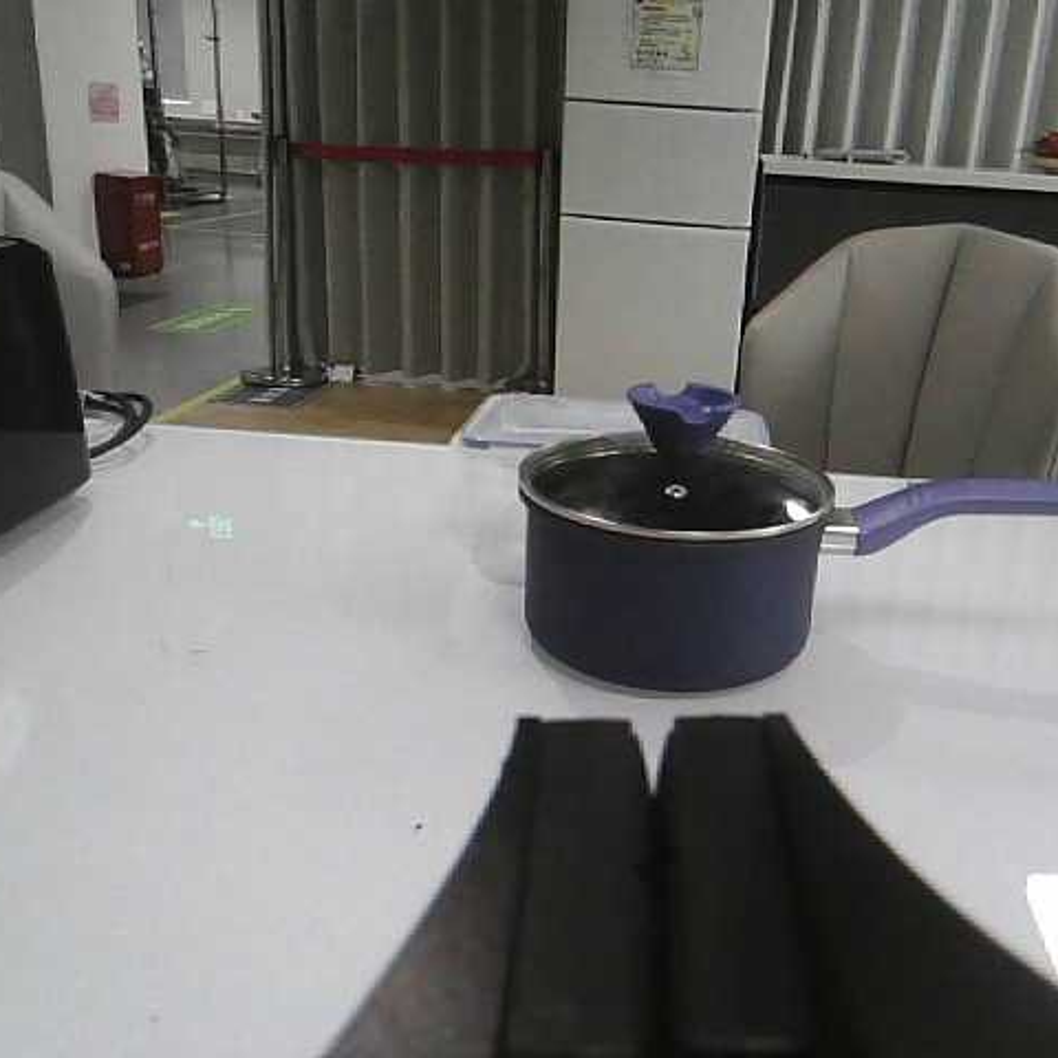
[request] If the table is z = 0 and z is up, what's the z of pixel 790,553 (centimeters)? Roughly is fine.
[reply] About 7 centimetres
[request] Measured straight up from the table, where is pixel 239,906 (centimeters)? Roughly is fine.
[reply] About 0 centimetres
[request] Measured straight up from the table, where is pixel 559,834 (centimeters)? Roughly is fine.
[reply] About 22 centimetres
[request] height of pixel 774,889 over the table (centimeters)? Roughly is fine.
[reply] About 22 centimetres
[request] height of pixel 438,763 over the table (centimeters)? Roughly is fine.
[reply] About 0 centimetres
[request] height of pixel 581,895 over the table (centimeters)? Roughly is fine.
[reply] About 22 centimetres
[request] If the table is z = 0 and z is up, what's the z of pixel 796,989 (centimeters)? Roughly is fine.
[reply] About 22 centimetres
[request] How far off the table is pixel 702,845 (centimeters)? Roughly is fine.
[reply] About 22 centimetres
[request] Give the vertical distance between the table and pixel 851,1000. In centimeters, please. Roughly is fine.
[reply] About 22 centimetres
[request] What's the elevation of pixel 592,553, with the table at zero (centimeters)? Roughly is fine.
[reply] About 7 centimetres
